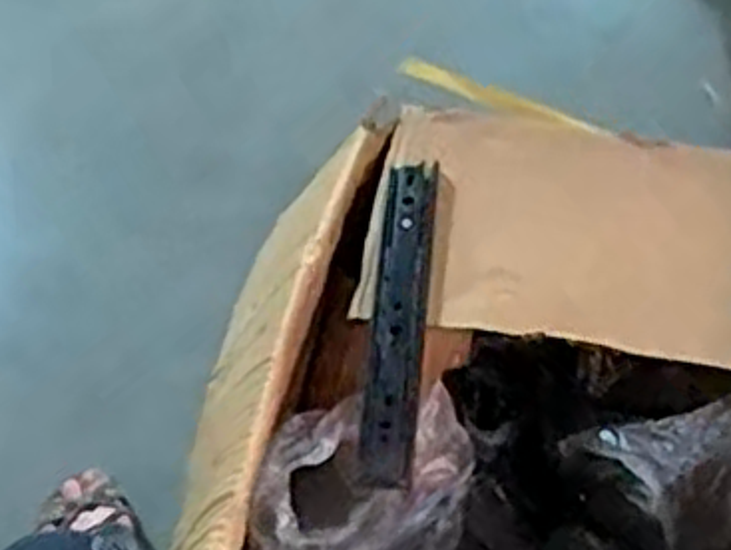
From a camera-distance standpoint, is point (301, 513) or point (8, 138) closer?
point (301, 513)

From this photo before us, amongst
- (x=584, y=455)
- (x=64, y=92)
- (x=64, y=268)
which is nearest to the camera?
(x=584, y=455)

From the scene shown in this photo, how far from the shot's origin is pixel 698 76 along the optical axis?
1598 mm

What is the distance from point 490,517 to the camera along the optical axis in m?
0.768

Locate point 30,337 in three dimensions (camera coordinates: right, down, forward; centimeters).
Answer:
(-35.7, 6.7, 127.0)

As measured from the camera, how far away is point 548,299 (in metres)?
0.744

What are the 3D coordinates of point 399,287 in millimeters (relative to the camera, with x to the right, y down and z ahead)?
(22, 8, 753)

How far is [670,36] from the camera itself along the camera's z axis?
5.421 ft

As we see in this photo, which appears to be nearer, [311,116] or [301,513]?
[301,513]

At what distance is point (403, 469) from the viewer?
2.292ft

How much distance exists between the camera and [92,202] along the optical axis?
133.9cm

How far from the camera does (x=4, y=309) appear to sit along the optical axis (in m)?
1.278

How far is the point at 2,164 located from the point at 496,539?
0.830 metres

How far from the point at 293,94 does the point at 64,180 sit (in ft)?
1.005

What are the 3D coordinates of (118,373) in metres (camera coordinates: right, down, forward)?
(-0.264, 0.106, 1.268)

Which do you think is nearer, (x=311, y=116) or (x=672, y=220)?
(x=672, y=220)

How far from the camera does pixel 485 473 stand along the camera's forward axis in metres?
0.773

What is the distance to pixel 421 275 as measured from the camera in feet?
2.479

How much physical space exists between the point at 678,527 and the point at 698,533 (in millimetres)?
13

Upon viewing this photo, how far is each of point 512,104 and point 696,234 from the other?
0.513ft

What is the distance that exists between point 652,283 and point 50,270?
76.0 centimetres

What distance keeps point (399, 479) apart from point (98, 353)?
0.650 meters

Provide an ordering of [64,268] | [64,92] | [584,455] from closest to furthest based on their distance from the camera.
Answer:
[584,455], [64,268], [64,92]
